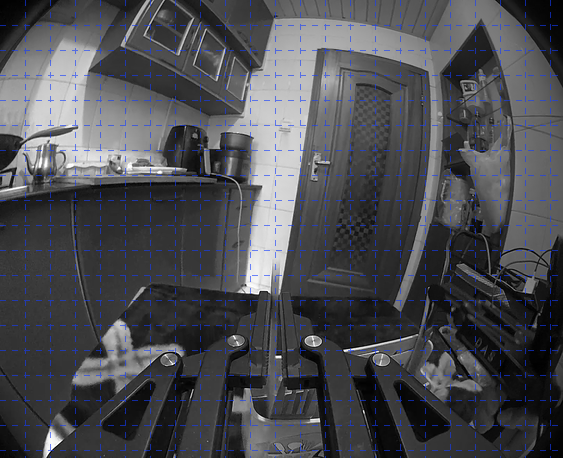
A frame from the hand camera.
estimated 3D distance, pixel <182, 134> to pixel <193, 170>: 20 cm
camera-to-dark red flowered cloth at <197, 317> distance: 32 cm
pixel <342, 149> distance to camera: 123 cm
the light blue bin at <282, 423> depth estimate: 9 cm
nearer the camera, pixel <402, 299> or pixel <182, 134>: pixel <182, 134>
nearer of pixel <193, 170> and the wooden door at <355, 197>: pixel <193, 170>
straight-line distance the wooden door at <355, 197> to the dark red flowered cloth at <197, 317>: 123 cm
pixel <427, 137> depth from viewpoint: 109 cm
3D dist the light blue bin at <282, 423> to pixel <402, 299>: 159 cm
